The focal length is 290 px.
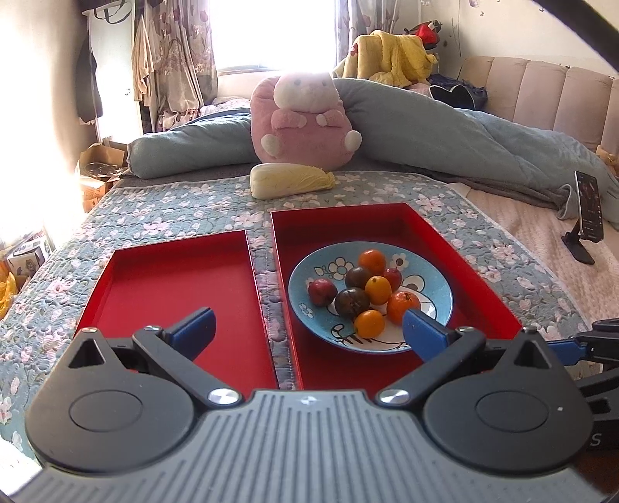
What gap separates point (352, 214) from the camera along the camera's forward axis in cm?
47.3

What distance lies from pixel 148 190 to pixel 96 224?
213mm

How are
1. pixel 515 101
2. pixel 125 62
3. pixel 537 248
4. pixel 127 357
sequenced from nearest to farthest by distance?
1. pixel 127 357
2. pixel 537 248
3. pixel 515 101
4. pixel 125 62

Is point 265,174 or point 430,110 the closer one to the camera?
point 265,174

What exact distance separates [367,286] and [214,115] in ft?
3.16

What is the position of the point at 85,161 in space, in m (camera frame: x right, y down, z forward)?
(-1.671, -0.609, 1.601)

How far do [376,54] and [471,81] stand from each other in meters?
0.72

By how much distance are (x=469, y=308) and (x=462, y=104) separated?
1.64 meters

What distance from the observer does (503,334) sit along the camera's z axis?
0.850 feet

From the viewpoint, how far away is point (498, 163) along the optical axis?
0.72 metres

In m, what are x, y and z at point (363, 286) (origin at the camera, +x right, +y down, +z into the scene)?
(0.067, 0.054, 0.355)

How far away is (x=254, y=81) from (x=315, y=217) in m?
2.34

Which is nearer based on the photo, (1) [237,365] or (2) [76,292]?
(1) [237,365]

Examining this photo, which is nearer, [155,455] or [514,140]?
[155,455]

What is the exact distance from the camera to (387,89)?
0.85 meters

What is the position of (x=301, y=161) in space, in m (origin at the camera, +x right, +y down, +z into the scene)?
(-0.024, -0.225, 0.776)

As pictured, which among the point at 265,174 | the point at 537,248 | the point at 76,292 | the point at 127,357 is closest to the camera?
the point at 127,357

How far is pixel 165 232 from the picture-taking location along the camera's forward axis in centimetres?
53.5

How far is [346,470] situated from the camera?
3.7cm

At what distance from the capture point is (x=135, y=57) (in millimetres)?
1503

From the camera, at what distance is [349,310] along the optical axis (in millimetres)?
313

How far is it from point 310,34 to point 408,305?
8.731 feet

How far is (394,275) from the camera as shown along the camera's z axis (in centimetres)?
36.6
